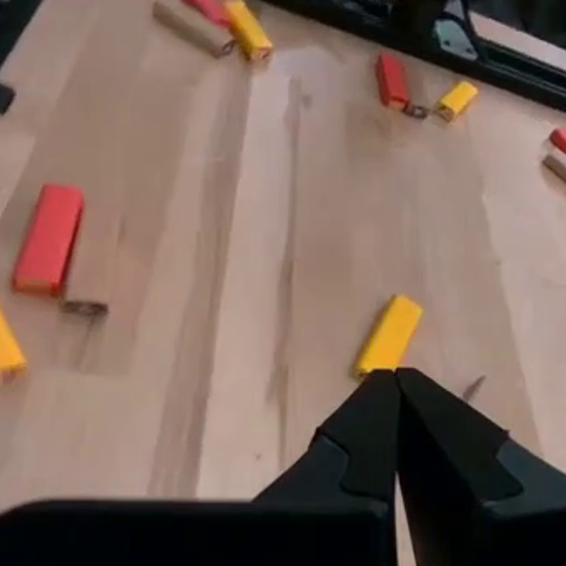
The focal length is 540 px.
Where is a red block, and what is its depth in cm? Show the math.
Position in the image: (55, 218)
Endpoints: (27, 233), (72, 245)
Span in pixels = √((72 − 27)² + (245 − 233)²) = 47 px
True span ≈ 2.6 cm
Distance = focal length × true span ÷ span in pixels = 540 × 2.6 ÷ 47 = 29.9 cm
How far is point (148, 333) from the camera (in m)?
0.320
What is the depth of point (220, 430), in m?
0.303
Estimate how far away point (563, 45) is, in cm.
227.6
